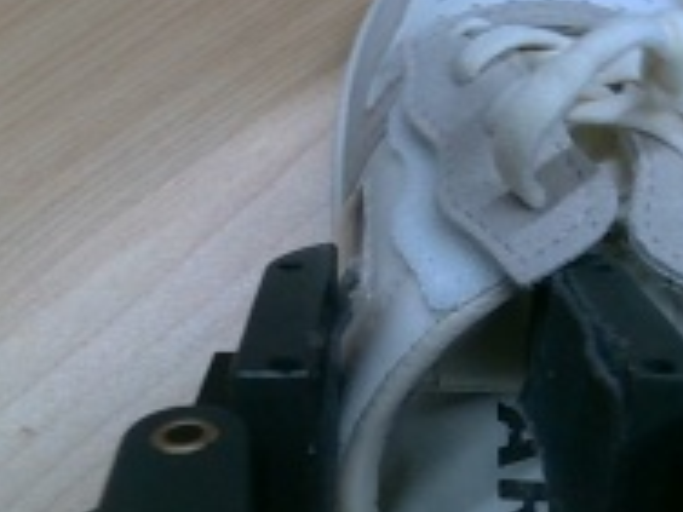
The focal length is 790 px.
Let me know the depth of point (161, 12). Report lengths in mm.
194 mm
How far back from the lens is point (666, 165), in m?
0.093 m
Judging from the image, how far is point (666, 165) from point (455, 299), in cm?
3.1 cm
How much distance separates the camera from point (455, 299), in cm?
8.7 cm
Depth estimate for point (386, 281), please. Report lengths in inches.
3.6 in
